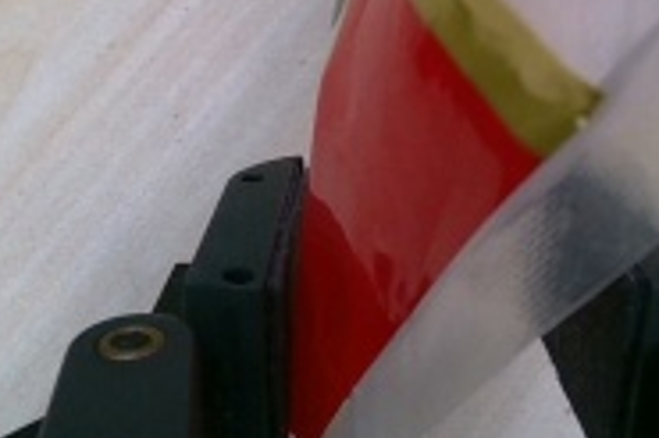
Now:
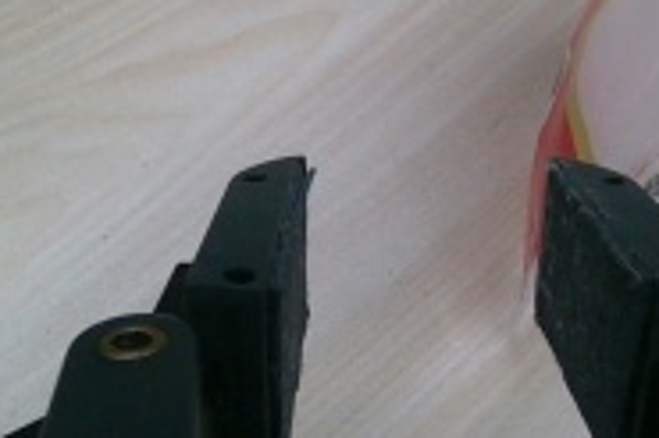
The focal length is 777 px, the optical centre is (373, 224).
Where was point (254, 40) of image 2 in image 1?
out of view
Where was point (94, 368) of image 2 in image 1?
on the gripper
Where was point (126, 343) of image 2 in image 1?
on the gripper
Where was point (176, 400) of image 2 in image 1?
on the gripper
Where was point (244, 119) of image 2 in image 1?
out of view
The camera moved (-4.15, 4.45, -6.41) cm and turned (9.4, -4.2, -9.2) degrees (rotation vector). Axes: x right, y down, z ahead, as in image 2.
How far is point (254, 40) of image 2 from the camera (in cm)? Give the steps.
In image 1: out of view, so can't triangulate
Depth ≈ 21.9 cm
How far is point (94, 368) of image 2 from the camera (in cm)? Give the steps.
In image 1: it moves with the camera, so can't triangulate
Depth ≈ 7.0 cm
